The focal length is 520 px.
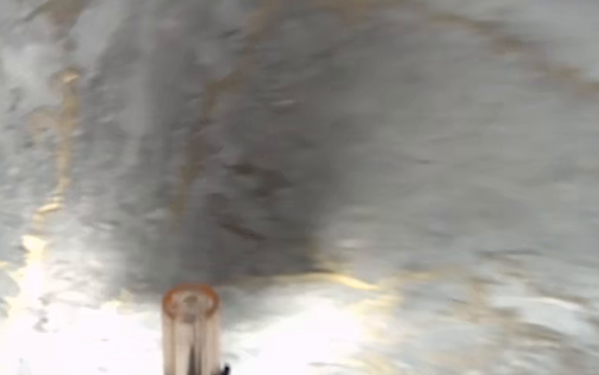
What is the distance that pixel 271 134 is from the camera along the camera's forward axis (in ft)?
0.351

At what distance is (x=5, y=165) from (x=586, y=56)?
0.119m

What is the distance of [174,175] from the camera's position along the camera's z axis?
0.107 metres

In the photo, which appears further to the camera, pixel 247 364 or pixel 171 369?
pixel 247 364

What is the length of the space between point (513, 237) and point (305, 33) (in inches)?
2.42

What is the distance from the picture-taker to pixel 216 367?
0.093m

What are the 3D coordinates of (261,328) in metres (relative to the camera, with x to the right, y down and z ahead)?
(-0.010, 0.029, 0.122)

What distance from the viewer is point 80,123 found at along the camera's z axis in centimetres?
10.0

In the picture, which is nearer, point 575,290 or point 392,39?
point 392,39

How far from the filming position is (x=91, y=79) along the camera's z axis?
98 mm

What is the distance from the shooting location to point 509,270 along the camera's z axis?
0.126 metres

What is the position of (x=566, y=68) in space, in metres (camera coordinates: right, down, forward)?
(0.052, -0.023, 0.112)

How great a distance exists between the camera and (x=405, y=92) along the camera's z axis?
10.8cm

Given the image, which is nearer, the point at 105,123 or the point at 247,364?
the point at 105,123

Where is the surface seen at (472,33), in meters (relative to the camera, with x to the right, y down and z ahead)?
(0.033, -0.029, 0.107)

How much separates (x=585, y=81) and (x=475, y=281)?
0.146 feet

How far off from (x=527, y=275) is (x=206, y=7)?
88mm

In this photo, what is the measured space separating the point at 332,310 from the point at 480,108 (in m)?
0.051

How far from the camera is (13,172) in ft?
0.332

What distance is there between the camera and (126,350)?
0.119 metres
